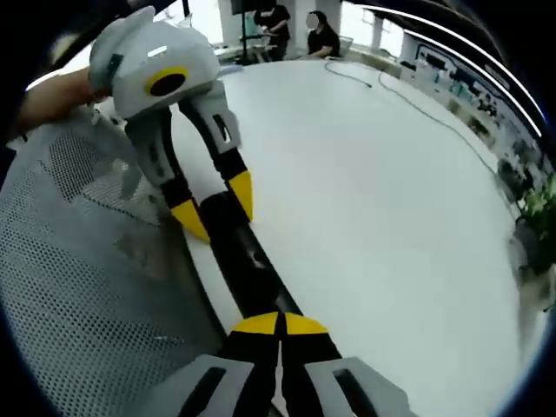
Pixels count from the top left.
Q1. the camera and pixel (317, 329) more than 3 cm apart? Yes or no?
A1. Yes

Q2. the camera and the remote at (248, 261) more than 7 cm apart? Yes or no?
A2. Yes

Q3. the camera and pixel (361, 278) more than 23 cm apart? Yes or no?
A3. No

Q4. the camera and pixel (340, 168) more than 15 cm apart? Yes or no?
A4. Yes

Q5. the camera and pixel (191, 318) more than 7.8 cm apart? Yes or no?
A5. Yes

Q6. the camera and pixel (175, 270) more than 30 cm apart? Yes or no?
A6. No

